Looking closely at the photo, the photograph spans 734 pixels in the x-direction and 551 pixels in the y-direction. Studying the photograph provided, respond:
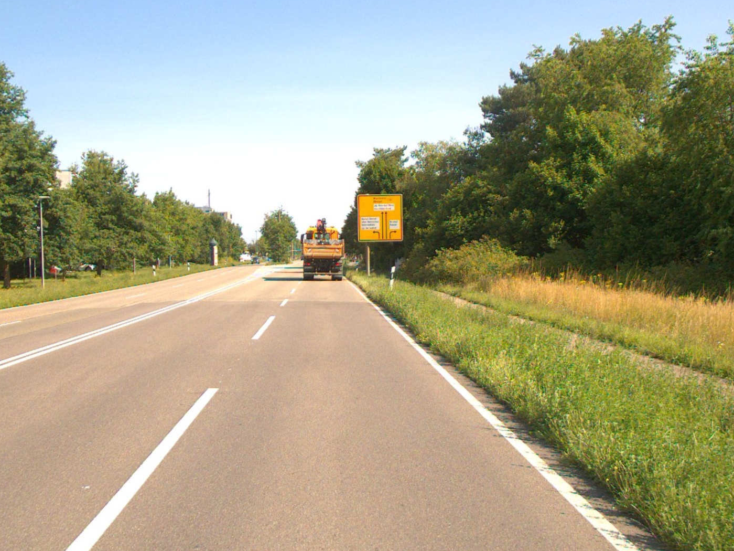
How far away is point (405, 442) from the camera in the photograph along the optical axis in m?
7.17

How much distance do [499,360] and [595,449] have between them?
4331 mm

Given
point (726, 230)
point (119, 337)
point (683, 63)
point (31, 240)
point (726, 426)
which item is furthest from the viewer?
point (31, 240)

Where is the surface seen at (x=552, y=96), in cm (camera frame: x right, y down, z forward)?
(1074, -987, 4906)

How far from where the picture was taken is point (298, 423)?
787cm

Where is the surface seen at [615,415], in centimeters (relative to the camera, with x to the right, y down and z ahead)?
(196, 105, 678)

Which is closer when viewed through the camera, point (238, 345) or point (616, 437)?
point (616, 437)

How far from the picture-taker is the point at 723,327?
14.4 metres

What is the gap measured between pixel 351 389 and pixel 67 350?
5.97 meters

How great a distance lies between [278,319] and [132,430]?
13286mm

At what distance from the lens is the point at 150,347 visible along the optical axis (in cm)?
1428

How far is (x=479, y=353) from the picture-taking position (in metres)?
11.8

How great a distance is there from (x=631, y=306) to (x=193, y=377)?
11511 mm

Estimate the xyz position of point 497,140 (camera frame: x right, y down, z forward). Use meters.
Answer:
(8.30, -8.17, 54.03)

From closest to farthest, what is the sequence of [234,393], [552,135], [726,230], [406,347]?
[234,393]
[406,347]
[726,230]
[552,135]

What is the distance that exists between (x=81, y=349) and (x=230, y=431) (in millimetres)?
7125

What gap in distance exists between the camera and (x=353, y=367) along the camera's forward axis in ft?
39.4

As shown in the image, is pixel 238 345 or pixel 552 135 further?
pixel 552 135

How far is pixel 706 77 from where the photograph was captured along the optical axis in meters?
32.4

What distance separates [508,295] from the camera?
3040 centimetres

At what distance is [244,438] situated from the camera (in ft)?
23.6

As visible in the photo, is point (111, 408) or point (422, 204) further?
point (422, 204)

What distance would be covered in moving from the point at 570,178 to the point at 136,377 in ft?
122
